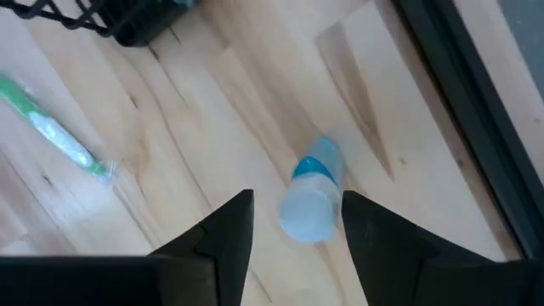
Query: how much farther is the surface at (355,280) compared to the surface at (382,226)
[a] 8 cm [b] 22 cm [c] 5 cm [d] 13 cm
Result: d
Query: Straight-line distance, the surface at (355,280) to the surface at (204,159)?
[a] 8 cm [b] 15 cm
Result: b
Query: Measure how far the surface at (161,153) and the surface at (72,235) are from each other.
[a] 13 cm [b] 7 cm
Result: a
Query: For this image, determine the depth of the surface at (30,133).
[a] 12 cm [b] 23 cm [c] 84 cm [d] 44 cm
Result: b
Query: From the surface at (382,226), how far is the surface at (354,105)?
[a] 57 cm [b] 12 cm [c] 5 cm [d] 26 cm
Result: b
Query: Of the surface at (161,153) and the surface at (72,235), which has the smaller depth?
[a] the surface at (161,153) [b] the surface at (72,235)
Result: a
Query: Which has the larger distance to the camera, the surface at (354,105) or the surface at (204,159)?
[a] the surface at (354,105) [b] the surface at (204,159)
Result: b
